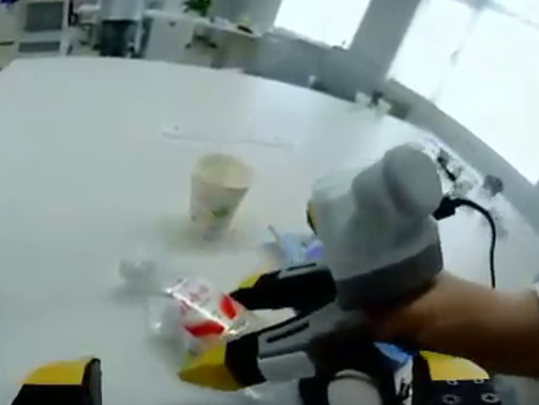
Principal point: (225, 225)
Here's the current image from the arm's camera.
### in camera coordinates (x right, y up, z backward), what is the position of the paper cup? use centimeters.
(-2.3, 4.0, -32.3)

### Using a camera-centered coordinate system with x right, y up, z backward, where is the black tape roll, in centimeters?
(13.9, -14.8, -28.4)

